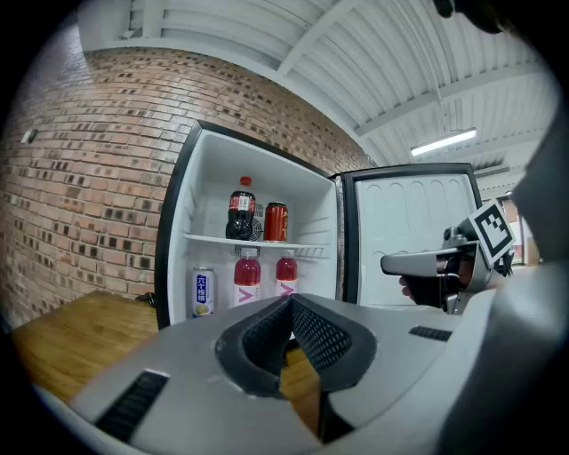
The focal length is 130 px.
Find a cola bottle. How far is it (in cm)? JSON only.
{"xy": [242, 203], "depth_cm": 29.1}
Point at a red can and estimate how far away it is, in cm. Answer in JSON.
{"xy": [277, 212], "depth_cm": 36.0}
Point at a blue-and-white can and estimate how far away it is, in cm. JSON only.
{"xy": [202, 275], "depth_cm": 24.9}
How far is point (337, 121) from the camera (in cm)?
136.9
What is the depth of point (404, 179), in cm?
28.2
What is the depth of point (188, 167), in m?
0.19
